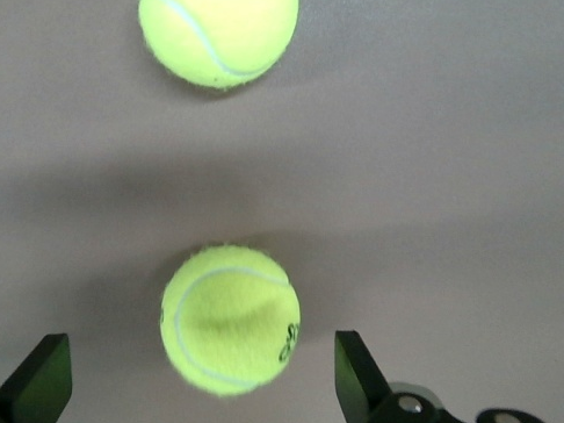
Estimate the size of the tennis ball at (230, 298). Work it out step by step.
Actual span ≈ 6.6 cm
Edges: (230, 245), (230, 395)
Apparent span = 395 − 245 = 150 px
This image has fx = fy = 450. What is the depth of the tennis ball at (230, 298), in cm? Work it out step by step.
Depth = focal length × actual span / apparent span = 450 × 6.6 / 150 = 19.8 cm
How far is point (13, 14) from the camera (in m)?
0.220
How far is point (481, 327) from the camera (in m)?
0.251
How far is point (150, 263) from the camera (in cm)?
24.5
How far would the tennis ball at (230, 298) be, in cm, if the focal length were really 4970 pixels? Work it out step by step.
Depth = focal length × actual span / apparent span = 4970 × 6.6 / 150 = 218.7 cm
